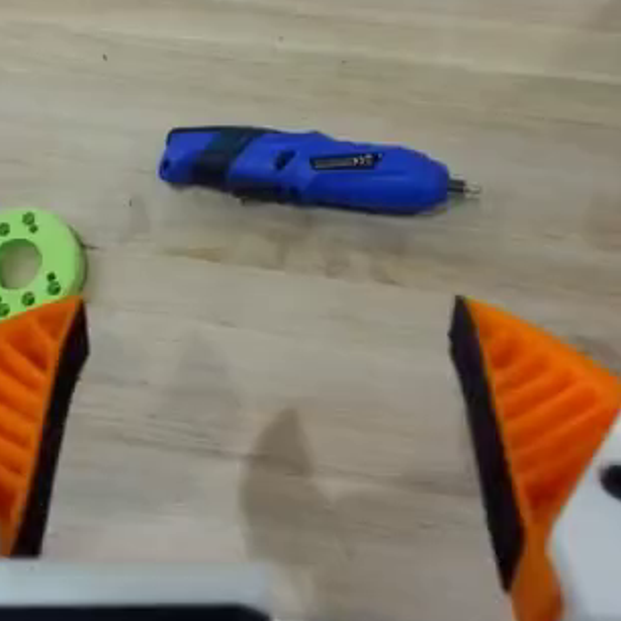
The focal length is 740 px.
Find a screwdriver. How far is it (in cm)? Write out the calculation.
Position in the image: (302, 170)
Edges: (162, 153), (466, 186)
Span in the image = √((466 - 162)² + (186 - 153)²) = 306 px
Real span ≈ 22.2 cm
Distance from the camera = focal length × real span / span in the image = 740 × 22.2 / 306 = 53.7 cm
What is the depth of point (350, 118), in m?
0.566
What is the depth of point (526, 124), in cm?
55.8
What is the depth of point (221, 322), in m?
0.527
